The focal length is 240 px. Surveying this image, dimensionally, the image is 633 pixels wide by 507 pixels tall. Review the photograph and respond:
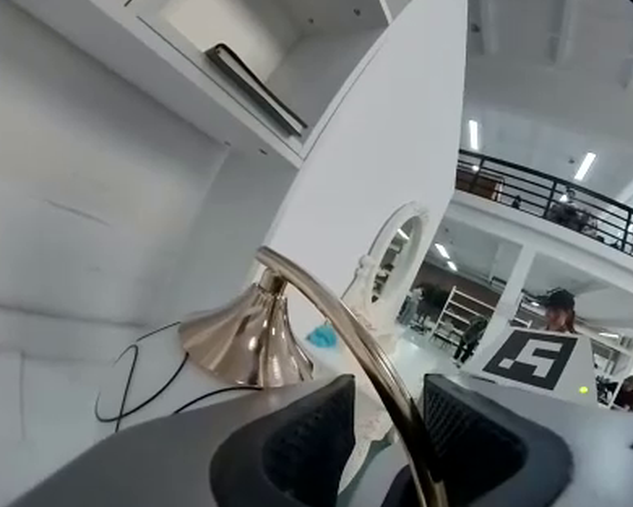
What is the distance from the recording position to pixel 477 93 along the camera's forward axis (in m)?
3.755

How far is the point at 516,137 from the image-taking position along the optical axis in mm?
3814

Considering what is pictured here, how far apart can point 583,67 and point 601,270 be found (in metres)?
3.673

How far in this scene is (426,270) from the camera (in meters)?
5.314

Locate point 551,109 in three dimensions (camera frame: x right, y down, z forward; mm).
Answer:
(4236, -2909, 2861)

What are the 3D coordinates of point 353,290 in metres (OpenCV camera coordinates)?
(0.170, 0.177, 1.168)

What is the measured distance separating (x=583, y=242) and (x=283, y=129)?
4.321 m

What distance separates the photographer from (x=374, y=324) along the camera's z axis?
1.323 metres

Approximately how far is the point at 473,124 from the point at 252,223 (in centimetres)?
597.4

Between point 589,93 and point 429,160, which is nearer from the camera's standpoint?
point 429,160

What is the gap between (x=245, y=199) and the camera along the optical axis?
1.445ft

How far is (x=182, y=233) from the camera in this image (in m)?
0.537

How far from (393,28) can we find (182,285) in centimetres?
65.4

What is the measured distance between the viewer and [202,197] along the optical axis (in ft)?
1.754

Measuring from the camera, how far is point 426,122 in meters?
1.003

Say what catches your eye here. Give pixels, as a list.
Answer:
- curved stem (385,392)

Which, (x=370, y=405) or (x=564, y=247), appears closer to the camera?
(x=370, y=405)

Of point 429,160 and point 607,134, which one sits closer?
point 429,160
